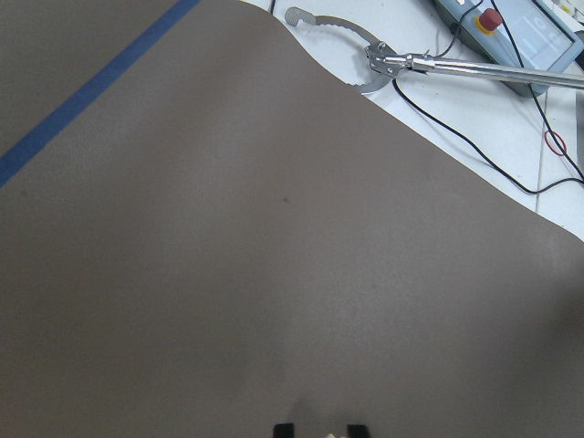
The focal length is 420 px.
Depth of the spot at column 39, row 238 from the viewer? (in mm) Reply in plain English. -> Seen from the camera, the spot at column 39, row 238 lies at a depth of 189 mm.
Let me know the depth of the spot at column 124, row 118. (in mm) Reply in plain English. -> The scene depth at the spot at column 124, row 118 is 230 mm.
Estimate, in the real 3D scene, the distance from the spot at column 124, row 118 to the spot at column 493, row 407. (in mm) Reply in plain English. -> Going straight from the spot at column 124, row 118 to the spot at column 493, row 407 covers 266 mm.
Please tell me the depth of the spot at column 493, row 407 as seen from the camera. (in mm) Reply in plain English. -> From the lens, the spot at column 493, row 407 is about 247 mm away.
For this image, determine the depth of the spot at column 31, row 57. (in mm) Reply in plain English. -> The estimated depth of the spot at column 31, row 57 from the camera is 223 mm.
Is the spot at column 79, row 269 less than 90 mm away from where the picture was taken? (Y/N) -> N.
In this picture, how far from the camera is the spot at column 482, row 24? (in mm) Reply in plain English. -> From the lens, the spot at column 482, row 24 is about 589 mm away.
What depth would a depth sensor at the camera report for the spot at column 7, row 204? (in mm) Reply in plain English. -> The spot at column 7, row 204 is at a depth of 189 mm.
